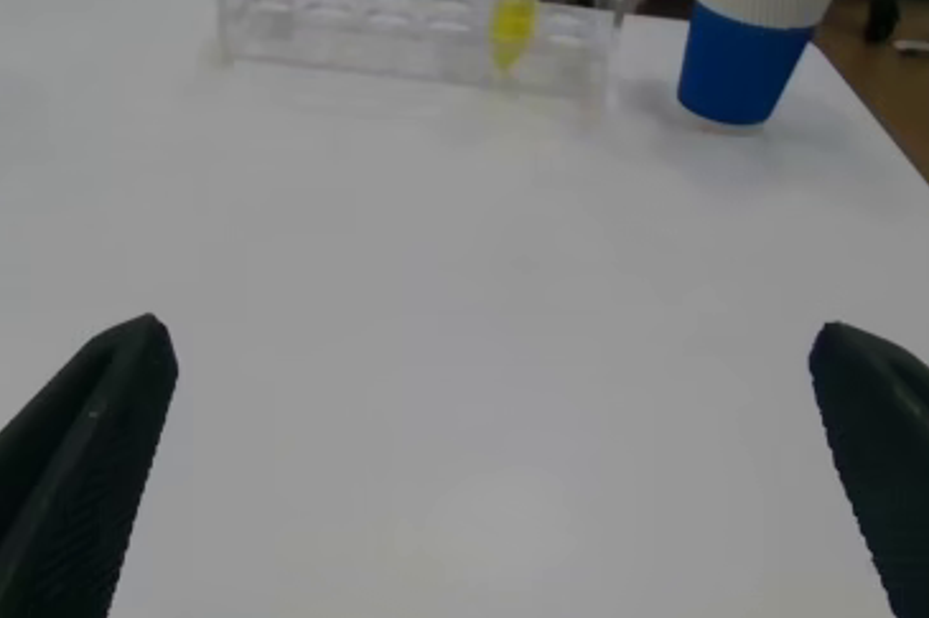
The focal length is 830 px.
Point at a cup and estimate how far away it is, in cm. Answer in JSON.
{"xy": [757, 13], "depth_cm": 44.2}
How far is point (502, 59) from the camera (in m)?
0.503
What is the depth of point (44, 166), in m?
0.405
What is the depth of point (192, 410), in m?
0.297
